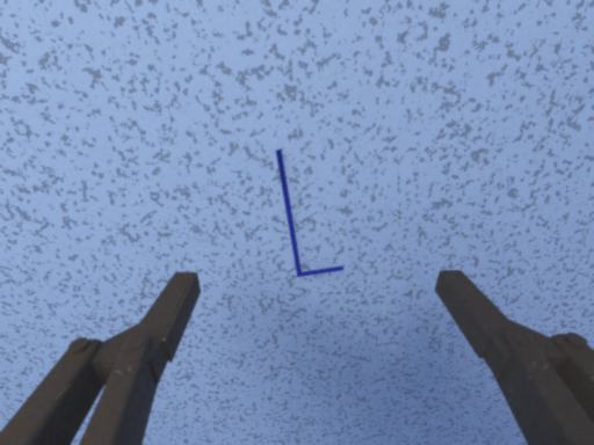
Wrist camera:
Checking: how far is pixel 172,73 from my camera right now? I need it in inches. 5.0 in from the camera.
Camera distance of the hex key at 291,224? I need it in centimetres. It's about 16.0 cm away.
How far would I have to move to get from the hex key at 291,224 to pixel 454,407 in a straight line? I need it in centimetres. My estimate is 22.2 cm.
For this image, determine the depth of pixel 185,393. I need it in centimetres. Close to 22.0 cm.
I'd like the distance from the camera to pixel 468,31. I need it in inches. About 5.0 in.
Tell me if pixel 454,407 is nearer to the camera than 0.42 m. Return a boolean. True
